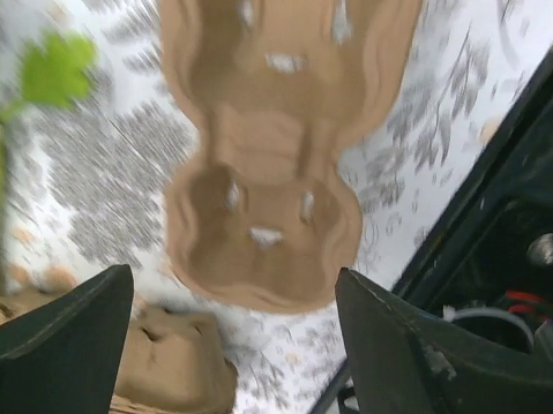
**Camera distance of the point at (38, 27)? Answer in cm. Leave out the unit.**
24.4

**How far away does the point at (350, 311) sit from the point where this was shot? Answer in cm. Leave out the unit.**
13.4

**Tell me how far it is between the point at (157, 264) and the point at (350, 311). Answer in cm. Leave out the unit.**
22.2

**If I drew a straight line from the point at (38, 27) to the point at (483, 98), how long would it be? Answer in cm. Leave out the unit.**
24.0

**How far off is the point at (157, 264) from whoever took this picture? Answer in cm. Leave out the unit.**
32.7

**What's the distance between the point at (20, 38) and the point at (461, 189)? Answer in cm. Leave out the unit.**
26.5

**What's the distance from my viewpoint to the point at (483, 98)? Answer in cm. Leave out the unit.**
23.6

